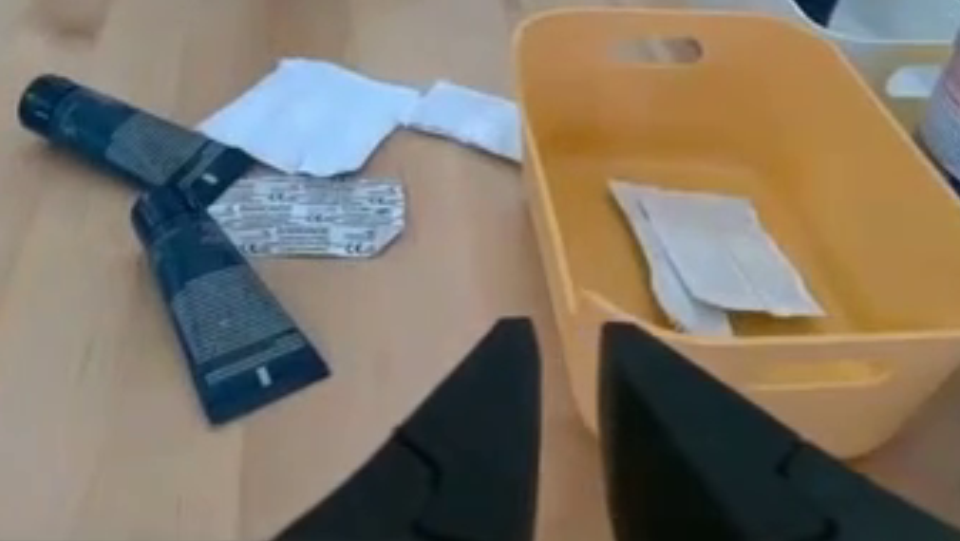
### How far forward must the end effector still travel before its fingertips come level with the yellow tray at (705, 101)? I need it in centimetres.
33.4 centimetres.

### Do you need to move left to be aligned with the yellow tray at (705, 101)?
No.

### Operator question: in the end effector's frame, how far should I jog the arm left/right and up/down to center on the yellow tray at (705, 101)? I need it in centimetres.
Right 9.1 centimetres, down 5.4 centimetres.

